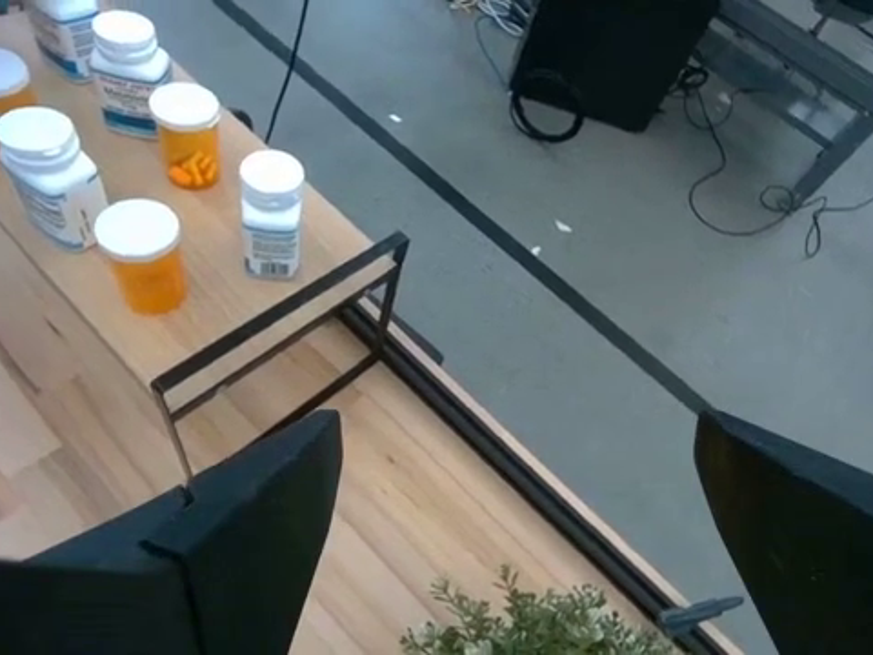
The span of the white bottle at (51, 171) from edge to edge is 4.8 centimeters.
